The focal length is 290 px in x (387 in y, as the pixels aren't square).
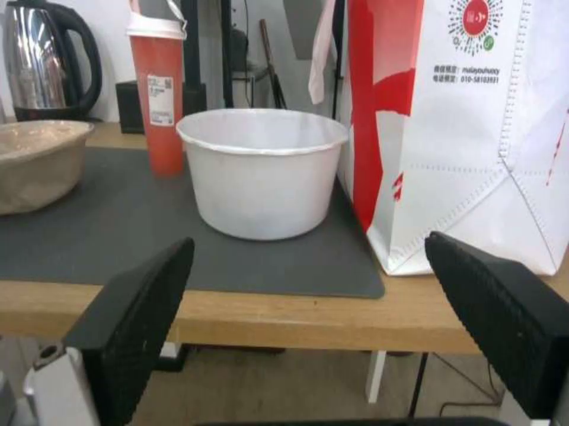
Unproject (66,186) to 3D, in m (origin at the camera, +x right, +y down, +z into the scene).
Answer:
(-0.312, -0.032, 0.407)

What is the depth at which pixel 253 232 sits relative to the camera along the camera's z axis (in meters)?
0.347

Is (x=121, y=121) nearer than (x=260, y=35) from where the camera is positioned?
Yes

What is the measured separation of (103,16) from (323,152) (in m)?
0.796

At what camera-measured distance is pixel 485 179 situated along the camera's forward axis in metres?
0.277

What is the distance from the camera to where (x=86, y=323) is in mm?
73

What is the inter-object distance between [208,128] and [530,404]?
0.444m

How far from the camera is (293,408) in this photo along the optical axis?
1.131 meters

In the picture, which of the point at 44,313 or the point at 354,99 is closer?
the point at 44,313

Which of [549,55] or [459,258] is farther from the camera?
[549,55]

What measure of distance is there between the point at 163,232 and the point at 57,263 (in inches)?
4.32

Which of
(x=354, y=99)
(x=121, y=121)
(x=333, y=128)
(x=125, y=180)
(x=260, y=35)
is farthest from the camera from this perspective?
(x=260, y=35)

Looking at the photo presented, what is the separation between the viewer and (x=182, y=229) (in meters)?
0.373

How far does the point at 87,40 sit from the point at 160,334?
0.878 meters

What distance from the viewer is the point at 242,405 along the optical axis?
112.0 cm

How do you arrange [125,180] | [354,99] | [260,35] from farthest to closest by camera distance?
1. [260,35]
2. [125,180]
3. [354,99]

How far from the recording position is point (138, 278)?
0.089m

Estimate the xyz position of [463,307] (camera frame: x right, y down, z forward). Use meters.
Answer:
(0.062, 0.024, 0.099)

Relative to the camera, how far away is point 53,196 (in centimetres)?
39.2

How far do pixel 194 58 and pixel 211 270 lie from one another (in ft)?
2.536

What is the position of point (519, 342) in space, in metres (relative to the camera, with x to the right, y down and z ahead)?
(0.063, 0.025, 0.076)

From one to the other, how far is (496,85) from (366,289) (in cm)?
18.6

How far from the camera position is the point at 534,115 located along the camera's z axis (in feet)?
0.868
